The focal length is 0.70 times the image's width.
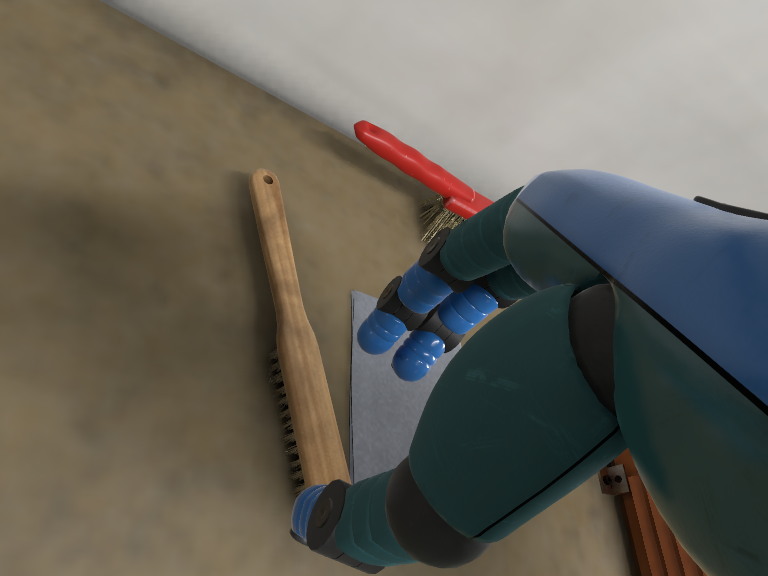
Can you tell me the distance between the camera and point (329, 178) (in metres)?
0.532

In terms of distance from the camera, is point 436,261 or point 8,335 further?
point 8,335

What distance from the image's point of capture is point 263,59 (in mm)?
514

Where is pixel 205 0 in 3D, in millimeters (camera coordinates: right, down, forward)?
(-153, -247, 467)

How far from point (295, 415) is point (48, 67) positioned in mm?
311

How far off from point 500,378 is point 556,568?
0.477 metres

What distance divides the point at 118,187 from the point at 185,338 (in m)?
0.121

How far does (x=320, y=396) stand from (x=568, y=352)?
30.2 centimetres

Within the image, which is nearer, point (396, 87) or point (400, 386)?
point (400, 386)

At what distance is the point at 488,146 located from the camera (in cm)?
60.7

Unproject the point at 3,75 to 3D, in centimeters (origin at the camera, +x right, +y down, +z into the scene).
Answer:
(-26.1, -14.6, 37.3)

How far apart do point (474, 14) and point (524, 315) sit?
466 mm

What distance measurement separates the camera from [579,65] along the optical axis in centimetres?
52.2

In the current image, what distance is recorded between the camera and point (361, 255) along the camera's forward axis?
0.510m

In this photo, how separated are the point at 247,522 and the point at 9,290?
0.197m

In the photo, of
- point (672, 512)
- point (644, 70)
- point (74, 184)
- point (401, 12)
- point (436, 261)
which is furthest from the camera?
point (644, 70)

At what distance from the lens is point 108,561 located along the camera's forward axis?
11.21 inches

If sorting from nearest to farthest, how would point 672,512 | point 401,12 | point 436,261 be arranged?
point 672,512 < point 436,261 < point 401,12

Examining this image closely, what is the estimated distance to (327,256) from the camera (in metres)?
0.482

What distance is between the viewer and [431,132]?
589mm

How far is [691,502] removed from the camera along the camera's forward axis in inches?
2.46

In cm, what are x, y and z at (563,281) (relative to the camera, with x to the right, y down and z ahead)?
(3.3, -0.1, 9.9)
